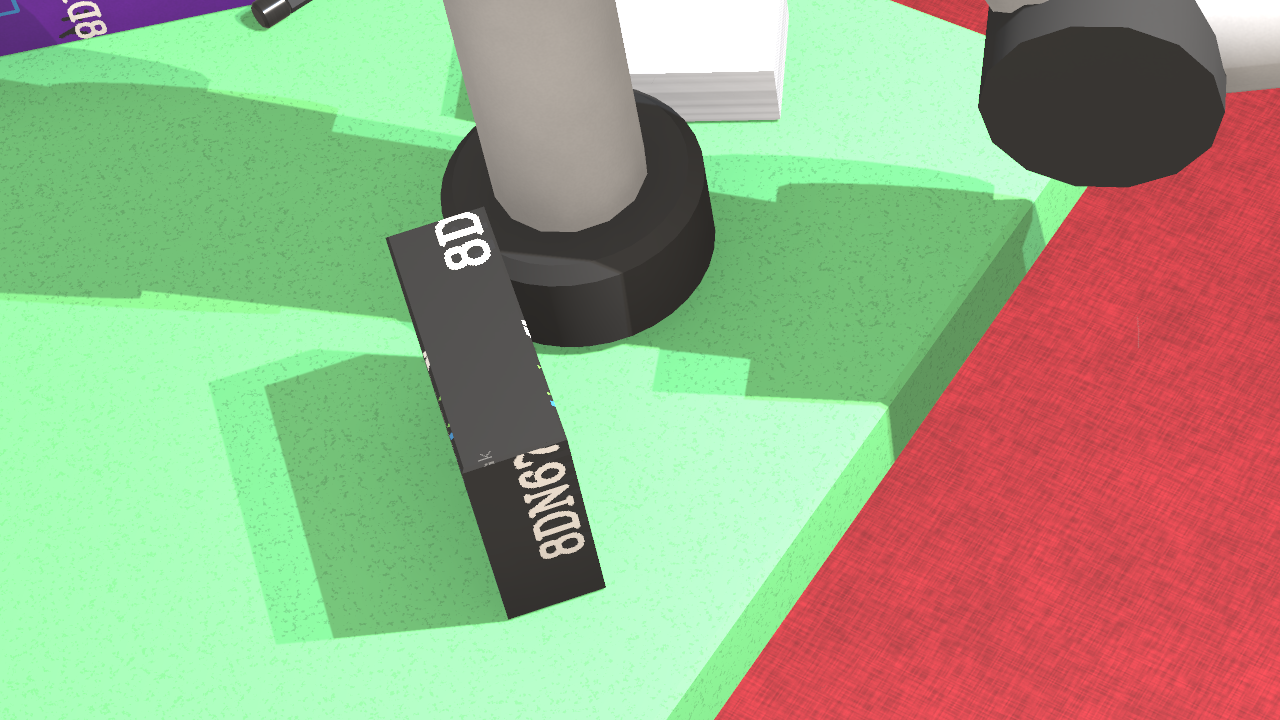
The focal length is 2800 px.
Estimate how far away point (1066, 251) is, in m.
1.653
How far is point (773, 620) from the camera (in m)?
0.742
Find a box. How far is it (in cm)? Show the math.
Position in the image: (497, 412)
Edges: (437, 221), (561, 601)
Size in the image = √((561 − 437)² + (601 − 221)²) = 400 px
Real size ≈ 10.3 cm
Distance = focal length × real size / size in the image = 2800 × 10.3 / 400 = 72.1 cm
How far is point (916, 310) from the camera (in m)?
0.769
